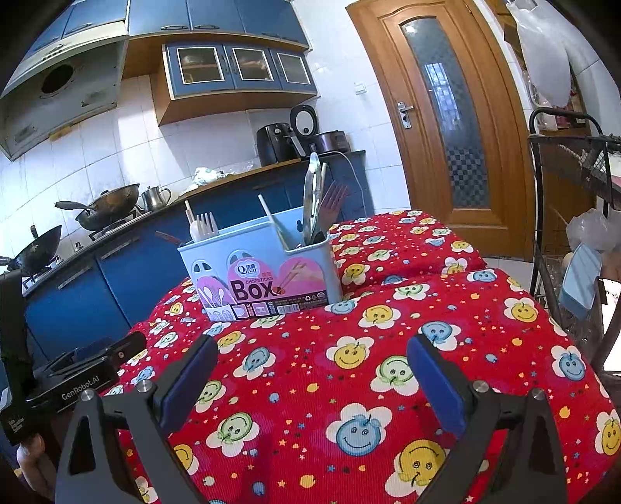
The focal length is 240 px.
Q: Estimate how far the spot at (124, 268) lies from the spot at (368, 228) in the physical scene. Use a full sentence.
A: The segment joining the spot at (368, 228) and the spot at (124, 268) has a length of 74.1cm.
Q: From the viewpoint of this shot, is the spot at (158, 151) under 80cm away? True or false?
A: False
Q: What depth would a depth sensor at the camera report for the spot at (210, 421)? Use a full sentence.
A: The spot at (210, 421) lies at roughly 14.7cm from the camera.
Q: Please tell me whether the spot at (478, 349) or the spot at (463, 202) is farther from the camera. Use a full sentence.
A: Of the spot at (478, 349) and the spot at (463, 202), the more distant from the viewpoint is the spot at (463, 202).
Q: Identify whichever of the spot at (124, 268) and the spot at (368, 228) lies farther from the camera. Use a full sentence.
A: Between the spot at (124, 268) and the spot at (368, 228), the more distant from the lens is the spot at (124, 268).
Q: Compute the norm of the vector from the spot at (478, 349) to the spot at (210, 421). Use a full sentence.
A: The segment joining the spot at (478, 349) and the spot at (210, 421) has a length of 21.3cm.
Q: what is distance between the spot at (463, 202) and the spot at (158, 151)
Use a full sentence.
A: The spot at (463, 202) and the spot at (158, 151) sit about 182.2cm from each other.
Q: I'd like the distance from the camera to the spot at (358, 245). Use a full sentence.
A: Relative to the camera, the spot at (358, 245) sits at a depth of 39.8cm.
